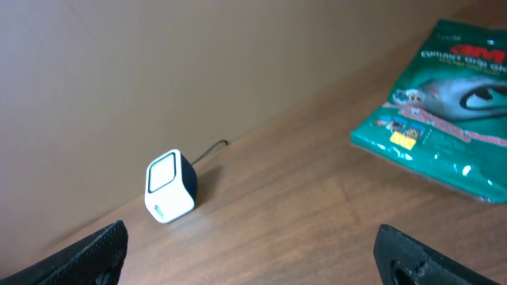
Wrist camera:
What is the Euclidean distance from the gripper fingertips to the green packet?
[A] 15.7 centimetres [B] 44.0 centimetres [C] 26.3 centimetres [D] 73.8 centimetres
[C]
